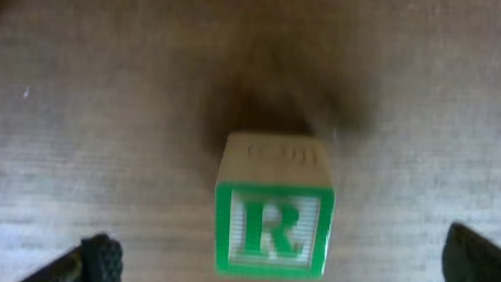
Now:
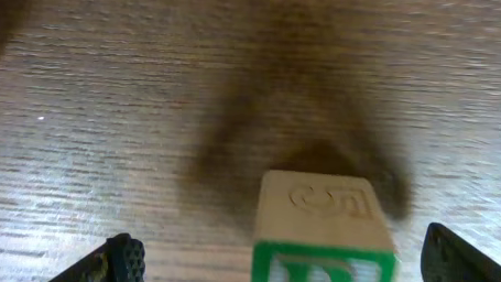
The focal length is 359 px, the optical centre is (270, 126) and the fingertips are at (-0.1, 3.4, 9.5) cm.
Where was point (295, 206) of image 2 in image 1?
[252, 157]
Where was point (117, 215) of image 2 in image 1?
[98, 182]
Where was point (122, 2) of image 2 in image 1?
out of view
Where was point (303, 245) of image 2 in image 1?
[257, 185]
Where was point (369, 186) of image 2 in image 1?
[318, 142]
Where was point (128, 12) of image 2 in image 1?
out of view
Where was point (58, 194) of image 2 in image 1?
[44, 165]
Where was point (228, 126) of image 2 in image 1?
[195, 95]
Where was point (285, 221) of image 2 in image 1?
[243, 168]
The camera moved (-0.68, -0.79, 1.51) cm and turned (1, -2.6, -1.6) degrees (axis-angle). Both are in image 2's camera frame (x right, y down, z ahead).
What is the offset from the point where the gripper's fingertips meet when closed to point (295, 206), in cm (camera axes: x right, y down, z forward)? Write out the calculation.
Same point in image 1: (252, 157)
Lens distortion: small
Without the rotation = (252, 157) rotated by (-1, 2.6, 1.6) degrees = (267, 163)
Disparity in y = 163 - 206 = -43 px
Pixels from centre = 163 - 126 = 37 px
Depth = (focal length × move down - pixels from centre × move ahead) / disparity = (359 × (-0.79) - 37 × 1.51) / (-43) = (-283.61 - 55.87) / (-43) = -339.48 / (-43) = 7.9 cm
Right of the camera = (x - centre x) × depth / focal length = (295 - 270) × 7.9 / 359 = 0.6 cm
Down from the camera = (y - centre y) × depth / focal length = (206 - 126) × 7.9 / 359 = 1.8 cm
From the fingertips = (right, down, depth) - fingertips = (0.6, 1.8, 7.9) - (-0.1, 3.4, 9.5) = (0.7, -1.6, -1.6) cm
Between the fingers? no
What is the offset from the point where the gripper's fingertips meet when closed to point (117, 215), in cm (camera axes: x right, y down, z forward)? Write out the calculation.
Same point in image 1: (98, 182)
Lens distortion: small
Without the rotation = (98, 182) rotated by (-1, 2.6, 1.6) degrees = (116, 183)
Disparity in y = 183 - 215 = -32 px
Pixels from centre = 183 - 126 = 57 px
Depth = (focal length × move down - pixels from centre × move ahead) / disparity = (359 × (-0.79) - 57 × 1.51) / (-32) = (-283.61 - 86.07) / (-32) = -369.68 / (-32) = 11.6 cm
Right of the camera = (x - centre x) × depth / focal length = (117 - 270) × 11.6 / 359 = -4.9 cm
Down from the camera = (y - centre y) × depth / focal length = (215 - 126) × 11.6 / 359 = 2.9 cm
From the fingertips = (right, down, depth) - fingertips = (-4.9, 2.9, 11.6) - (-0.1, 3.4, 9.5) = (-4.8, -0.5, 2.1) cm
Between the fingers? no
